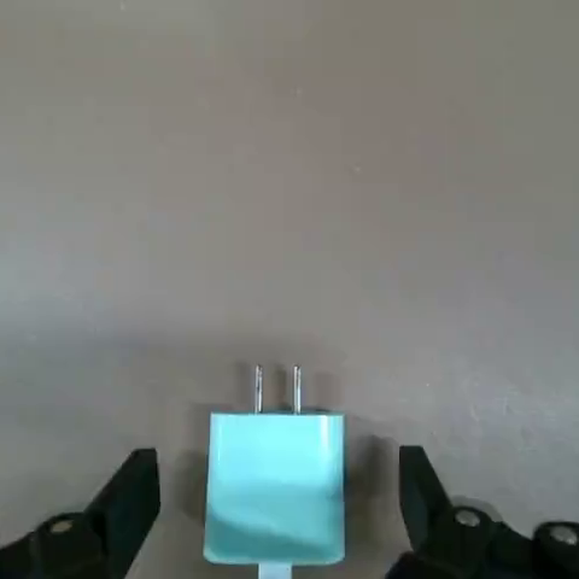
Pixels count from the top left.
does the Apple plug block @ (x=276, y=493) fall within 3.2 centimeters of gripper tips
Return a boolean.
true
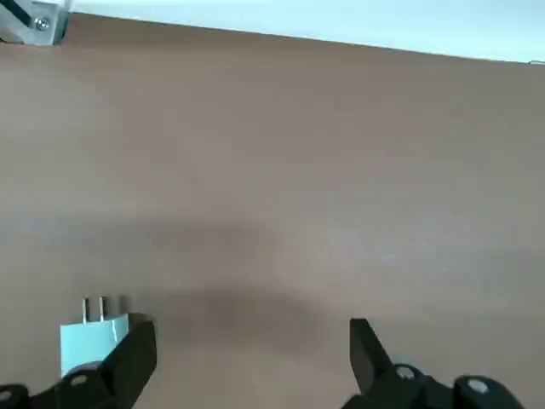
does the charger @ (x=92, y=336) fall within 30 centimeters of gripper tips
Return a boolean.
true
